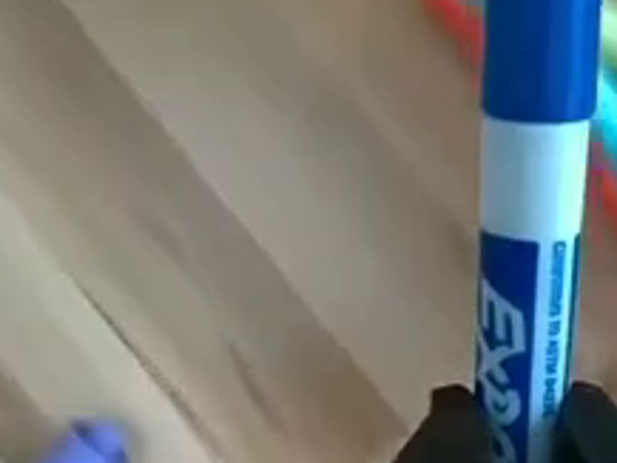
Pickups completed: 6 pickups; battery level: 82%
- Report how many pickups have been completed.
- 6 pickups have been completed.
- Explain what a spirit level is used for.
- A spirit level is used to check whether a surface is perfectly horizontal or vertical.
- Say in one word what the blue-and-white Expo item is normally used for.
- Writing
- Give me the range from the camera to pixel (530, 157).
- 0.086 m
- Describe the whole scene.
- A blue and white Expo marker is held upright between black gripper fingers above a light wooden surface. Blurry red, teal and pale green curved shapes show behind it at the right edge. A small, blurry purple-blue object is at the bottom left.
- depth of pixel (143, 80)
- 0.254 m
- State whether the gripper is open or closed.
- The gripper is closed on the marker.
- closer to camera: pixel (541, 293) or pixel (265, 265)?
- pixel (541, 293)
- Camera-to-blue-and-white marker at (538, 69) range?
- 0.085 m
